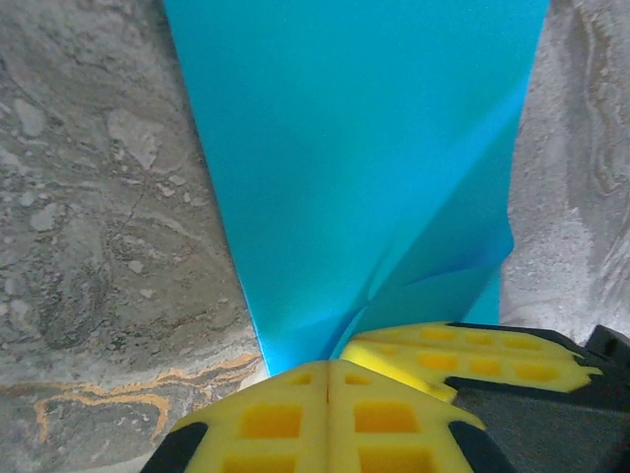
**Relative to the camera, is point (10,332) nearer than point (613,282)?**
Yes.

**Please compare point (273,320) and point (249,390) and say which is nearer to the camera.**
Point (249,390).

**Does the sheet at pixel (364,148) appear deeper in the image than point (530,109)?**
No.

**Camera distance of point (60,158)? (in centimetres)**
6.6 centimeters.

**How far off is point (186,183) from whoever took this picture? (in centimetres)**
7.8 centimeters.

